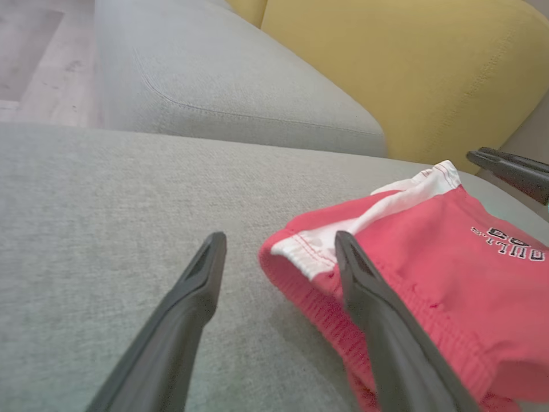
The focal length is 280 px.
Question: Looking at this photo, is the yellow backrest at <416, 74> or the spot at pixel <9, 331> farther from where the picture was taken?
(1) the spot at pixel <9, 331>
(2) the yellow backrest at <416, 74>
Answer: 2

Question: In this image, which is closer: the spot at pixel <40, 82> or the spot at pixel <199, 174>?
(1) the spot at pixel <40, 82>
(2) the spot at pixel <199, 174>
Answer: 2

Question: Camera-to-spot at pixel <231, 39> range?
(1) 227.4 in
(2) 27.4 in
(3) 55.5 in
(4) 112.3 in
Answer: 2

